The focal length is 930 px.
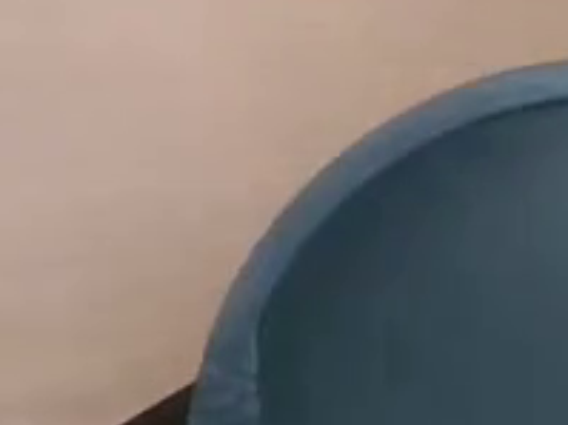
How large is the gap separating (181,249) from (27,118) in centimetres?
3.2

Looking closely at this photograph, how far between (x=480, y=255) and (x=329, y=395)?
0.056ft

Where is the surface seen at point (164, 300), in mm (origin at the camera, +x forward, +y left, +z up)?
(156, 18, -14)

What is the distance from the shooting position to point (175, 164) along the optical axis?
158mm

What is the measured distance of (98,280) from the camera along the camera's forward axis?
15.6cm

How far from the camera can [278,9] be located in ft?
0.526

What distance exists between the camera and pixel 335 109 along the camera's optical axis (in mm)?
158

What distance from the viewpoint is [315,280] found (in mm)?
77

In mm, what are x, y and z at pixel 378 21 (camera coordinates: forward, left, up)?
(159, -17, 33)

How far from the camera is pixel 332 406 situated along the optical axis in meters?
0.078

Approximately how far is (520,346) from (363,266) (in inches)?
0.58

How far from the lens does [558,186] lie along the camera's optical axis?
7.3cm

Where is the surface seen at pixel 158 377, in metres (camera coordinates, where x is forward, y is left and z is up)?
(0.155, 0.019, -0.027)

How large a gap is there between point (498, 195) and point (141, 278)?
92mm

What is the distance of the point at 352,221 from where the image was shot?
0.076m

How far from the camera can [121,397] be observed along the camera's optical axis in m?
0.155
